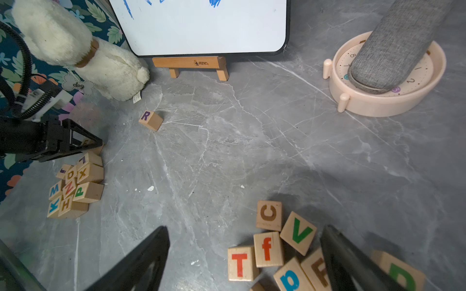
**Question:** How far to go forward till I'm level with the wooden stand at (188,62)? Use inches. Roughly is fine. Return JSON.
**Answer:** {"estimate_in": 13}

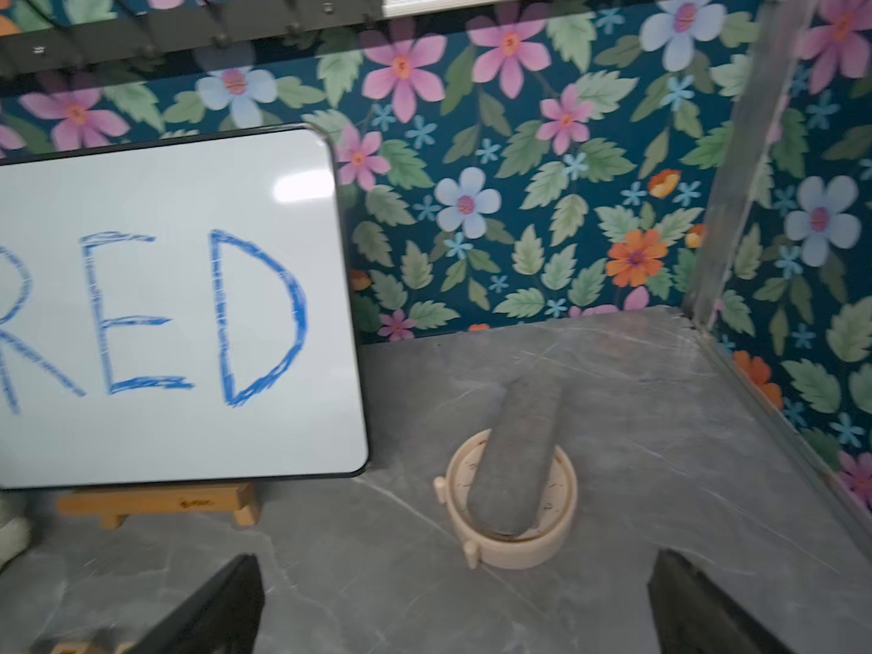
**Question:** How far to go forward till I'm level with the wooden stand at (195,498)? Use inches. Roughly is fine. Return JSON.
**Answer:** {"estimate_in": 9}

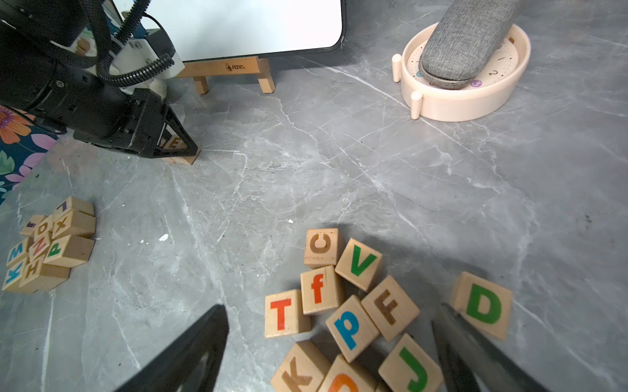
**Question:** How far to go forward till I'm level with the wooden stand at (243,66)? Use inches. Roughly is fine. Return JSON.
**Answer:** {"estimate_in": 12}

